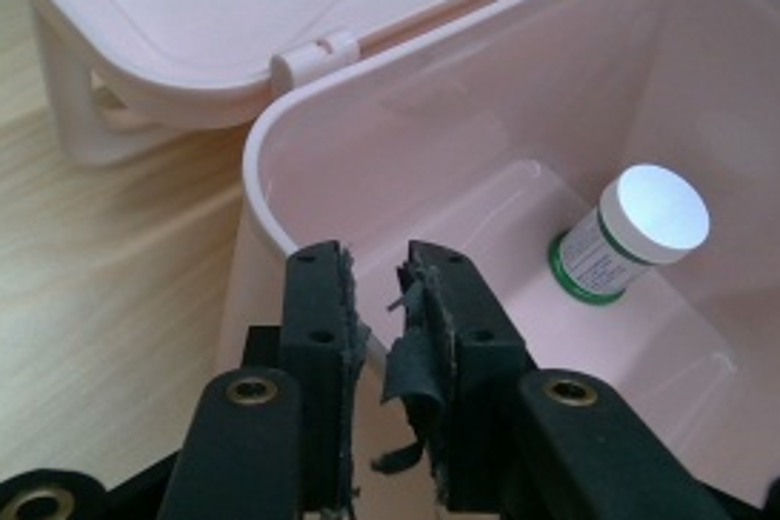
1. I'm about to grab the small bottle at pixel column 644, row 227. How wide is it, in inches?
Something like 1.2 inches.
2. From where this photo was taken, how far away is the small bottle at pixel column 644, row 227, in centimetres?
Close to 23.2 centimetres.
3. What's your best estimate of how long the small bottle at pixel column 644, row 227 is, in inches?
close to 2.5 inches
